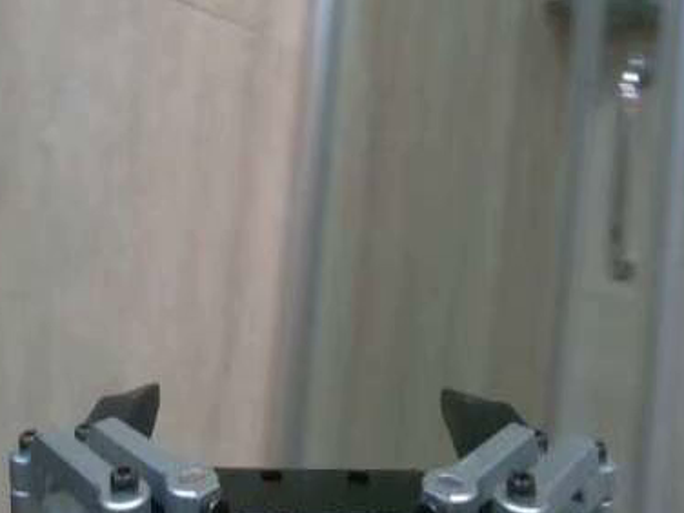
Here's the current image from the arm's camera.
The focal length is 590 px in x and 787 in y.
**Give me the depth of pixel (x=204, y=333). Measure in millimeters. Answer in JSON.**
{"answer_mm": 788}

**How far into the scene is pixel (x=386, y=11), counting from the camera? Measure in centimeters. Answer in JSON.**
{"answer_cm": 85.1}

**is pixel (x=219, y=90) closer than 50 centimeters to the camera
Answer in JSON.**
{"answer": false}

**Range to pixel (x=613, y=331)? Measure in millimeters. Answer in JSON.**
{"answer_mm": 598}

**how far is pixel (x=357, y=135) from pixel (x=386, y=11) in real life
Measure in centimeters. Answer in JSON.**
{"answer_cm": 14.1}

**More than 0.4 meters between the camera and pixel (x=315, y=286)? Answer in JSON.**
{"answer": true}

